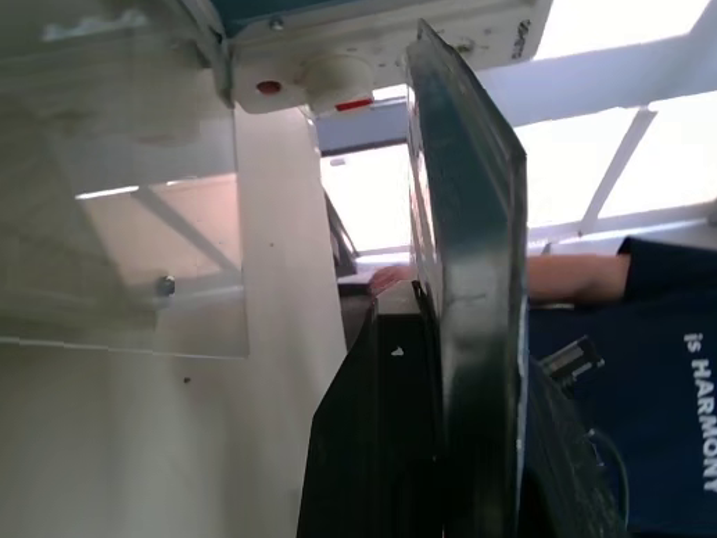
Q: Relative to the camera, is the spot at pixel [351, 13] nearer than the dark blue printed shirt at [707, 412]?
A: yes
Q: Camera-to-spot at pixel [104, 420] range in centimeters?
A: about 18.5 centimetres
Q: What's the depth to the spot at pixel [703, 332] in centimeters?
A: about 76.7 centimetres
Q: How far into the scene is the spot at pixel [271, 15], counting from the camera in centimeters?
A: about 25.5 centimetres
